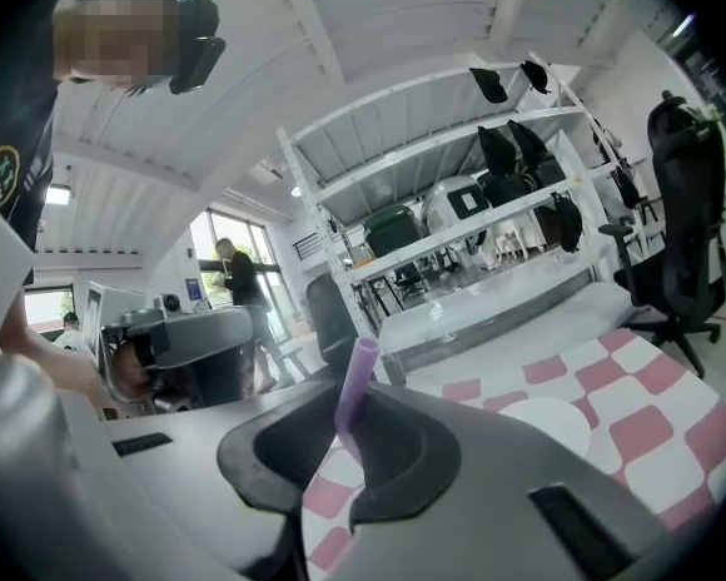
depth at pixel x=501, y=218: 0.741 meters
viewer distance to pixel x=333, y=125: 0.911 meters
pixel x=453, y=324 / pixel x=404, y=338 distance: 0.215 meters
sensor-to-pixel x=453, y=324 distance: 0.753 meters
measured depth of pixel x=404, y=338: 0.800 meters
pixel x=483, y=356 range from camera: 1.109 meters
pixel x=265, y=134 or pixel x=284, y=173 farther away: pixel x=284, y=173
